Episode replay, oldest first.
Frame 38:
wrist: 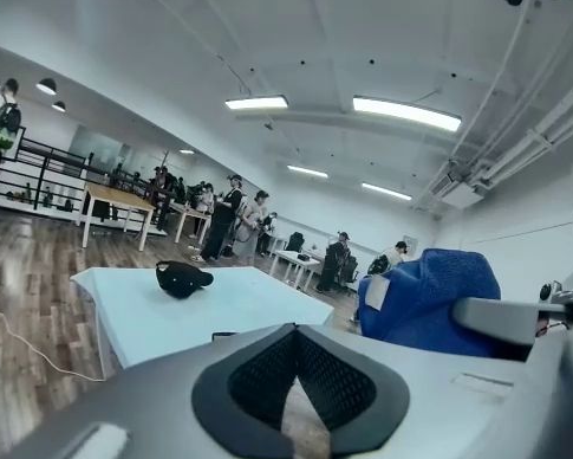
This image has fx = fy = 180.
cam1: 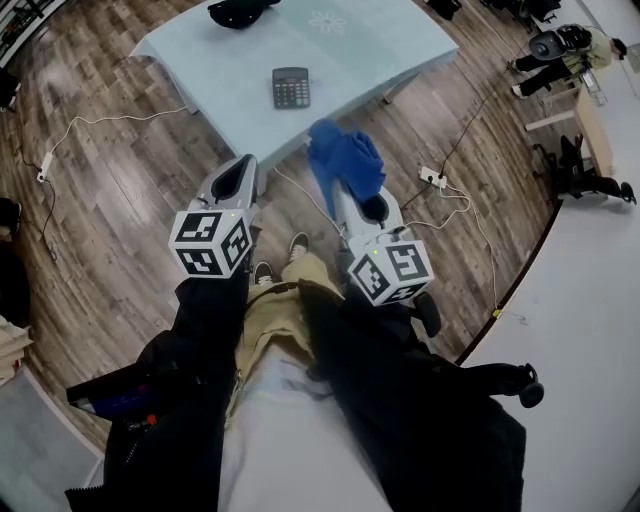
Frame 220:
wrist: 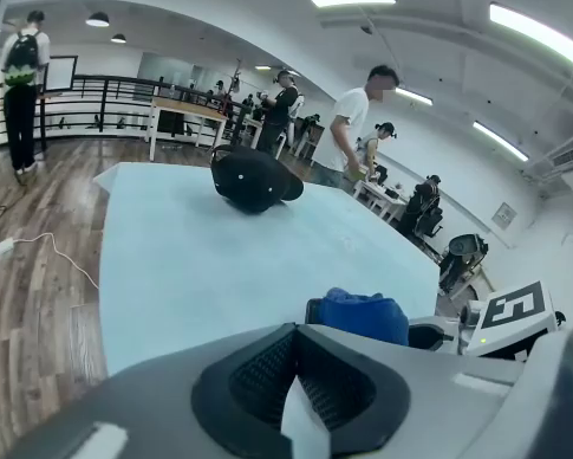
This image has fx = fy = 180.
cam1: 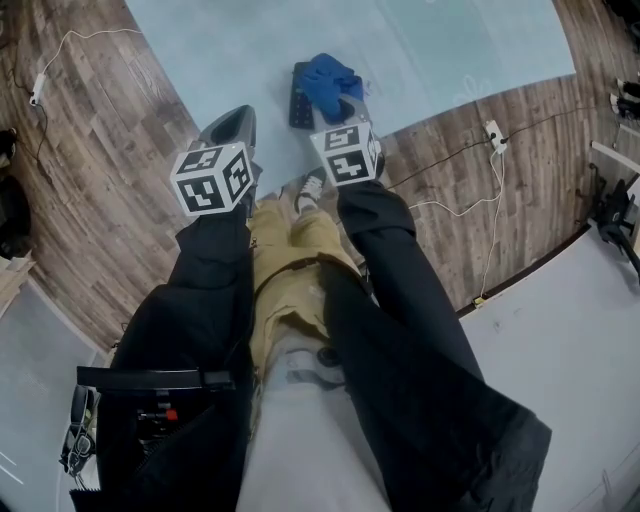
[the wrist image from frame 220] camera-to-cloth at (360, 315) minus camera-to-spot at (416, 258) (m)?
-0.53

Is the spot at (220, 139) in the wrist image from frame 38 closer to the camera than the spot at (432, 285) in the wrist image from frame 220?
No.

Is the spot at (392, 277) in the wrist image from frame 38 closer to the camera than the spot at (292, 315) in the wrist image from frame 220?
Yes.

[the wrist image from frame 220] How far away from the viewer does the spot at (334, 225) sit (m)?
0.61

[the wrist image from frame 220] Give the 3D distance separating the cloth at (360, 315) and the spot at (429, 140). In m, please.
5.35

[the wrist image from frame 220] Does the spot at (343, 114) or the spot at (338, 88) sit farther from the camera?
spot at (338, 88)

